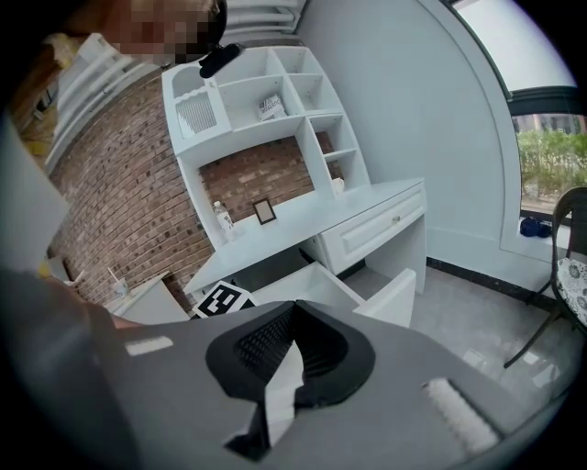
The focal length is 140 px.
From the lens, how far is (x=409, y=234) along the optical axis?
0.649 meters

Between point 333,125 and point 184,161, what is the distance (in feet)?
3.095

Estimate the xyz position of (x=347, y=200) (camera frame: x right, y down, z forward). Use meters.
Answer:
(0.242, -0.142, 0.595)

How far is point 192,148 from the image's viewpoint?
50.7 cm

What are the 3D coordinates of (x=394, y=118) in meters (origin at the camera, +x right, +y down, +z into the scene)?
(0.646, -0.723, 0.614)

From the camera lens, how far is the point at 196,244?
0.851 m

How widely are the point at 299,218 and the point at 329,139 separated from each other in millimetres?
822

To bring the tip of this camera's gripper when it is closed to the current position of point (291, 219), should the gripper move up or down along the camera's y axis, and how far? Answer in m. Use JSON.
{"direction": "up", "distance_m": 0.109}

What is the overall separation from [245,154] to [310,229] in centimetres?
79.8

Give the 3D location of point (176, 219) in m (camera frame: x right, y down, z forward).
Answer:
(-0.811, -0.082, 0.785)

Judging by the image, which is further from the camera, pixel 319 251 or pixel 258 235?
pixel 258 235

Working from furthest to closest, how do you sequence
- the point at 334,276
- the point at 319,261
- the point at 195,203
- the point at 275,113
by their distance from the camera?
1. the point at 275,113
2. the point at 195,203
3. the point at 319,261
4. the point at 334,276

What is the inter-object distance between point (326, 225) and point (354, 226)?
0.298ft

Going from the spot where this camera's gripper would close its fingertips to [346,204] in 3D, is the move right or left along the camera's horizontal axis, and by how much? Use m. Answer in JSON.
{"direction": "right", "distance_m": 0.223}

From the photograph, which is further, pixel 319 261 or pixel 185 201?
pixel 185 201

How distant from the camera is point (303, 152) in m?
0.845

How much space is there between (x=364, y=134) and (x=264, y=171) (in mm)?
825

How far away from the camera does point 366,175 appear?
2.611 feet

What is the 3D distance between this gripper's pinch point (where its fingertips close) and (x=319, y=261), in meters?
0.362

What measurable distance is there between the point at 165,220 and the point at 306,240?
3.241 feet

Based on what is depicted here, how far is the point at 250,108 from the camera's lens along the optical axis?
28.66 inches

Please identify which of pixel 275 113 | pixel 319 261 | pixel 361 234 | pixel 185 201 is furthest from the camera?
pixel 185 201

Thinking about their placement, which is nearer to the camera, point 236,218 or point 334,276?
point 334,276

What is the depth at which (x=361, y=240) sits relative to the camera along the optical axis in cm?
41.2

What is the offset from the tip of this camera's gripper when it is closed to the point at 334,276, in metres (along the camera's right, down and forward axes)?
(0.108, 0.059, 0.221)

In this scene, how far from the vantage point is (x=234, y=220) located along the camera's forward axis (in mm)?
907

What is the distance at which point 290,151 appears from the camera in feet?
3.054
